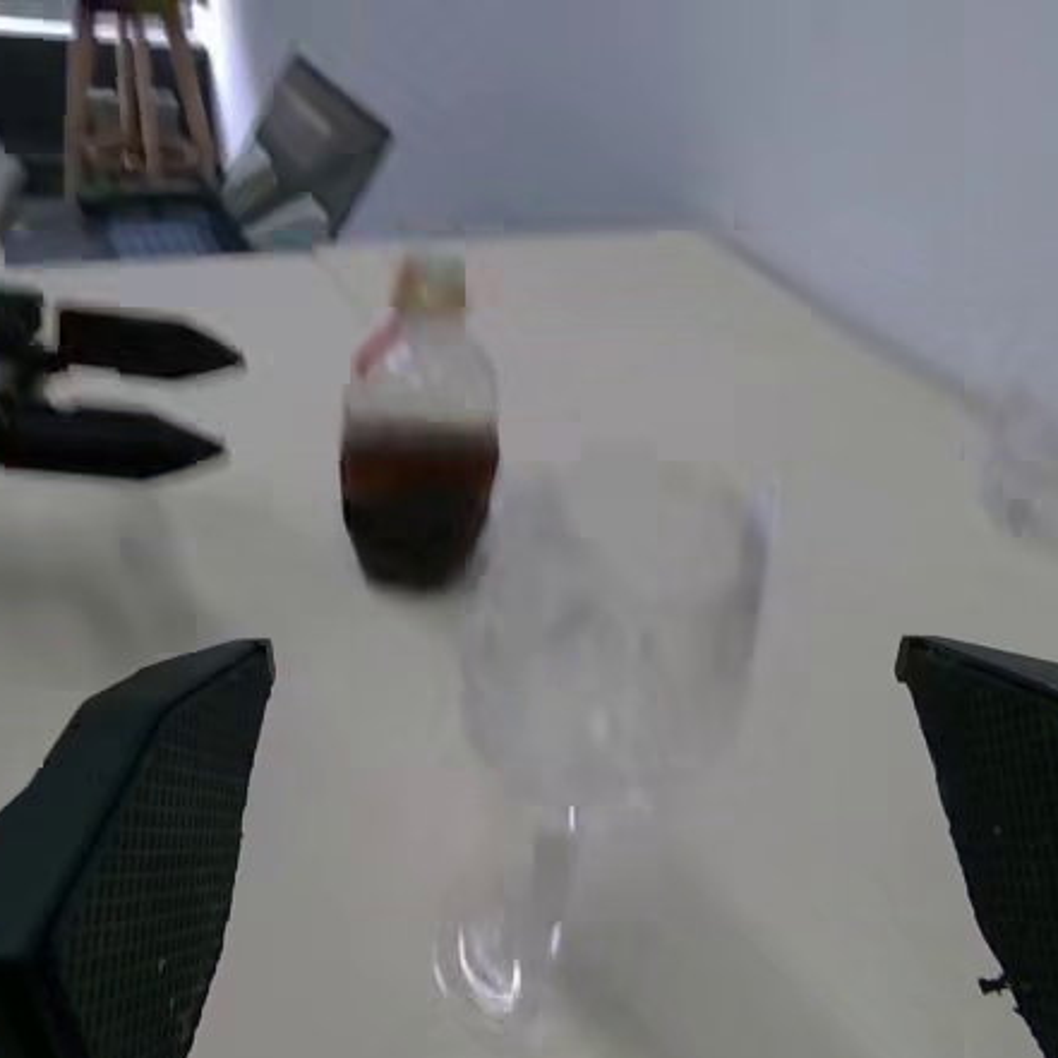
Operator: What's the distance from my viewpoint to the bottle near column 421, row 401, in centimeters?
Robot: I'd say 39.0 cm.
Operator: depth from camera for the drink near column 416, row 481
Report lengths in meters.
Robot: 0.405 m from the camera.
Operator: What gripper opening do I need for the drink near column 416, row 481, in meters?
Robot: I'd say 0.064 m.
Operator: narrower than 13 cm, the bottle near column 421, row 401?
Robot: yes
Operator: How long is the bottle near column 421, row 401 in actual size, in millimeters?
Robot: Somewhere around 150 mm.
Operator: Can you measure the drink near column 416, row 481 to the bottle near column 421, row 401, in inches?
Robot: Straight line: 1.4 in.
